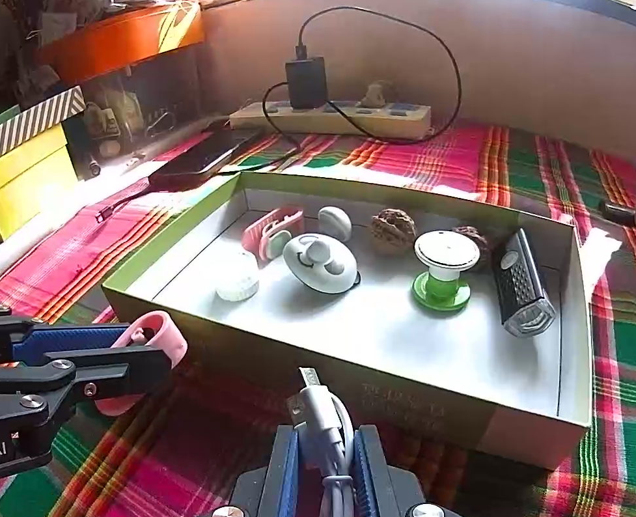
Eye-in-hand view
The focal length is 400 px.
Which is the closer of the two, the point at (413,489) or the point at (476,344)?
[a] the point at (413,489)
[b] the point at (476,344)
[a] the point at (413,489)
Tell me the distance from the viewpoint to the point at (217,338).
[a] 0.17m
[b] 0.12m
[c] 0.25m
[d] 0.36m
[a] 0.17m
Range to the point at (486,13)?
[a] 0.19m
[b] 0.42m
[b] 0.42m
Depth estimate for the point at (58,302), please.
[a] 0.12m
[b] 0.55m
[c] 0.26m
[c] 0.26m
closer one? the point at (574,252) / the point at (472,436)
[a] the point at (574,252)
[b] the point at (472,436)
[b] the point at (472,436)
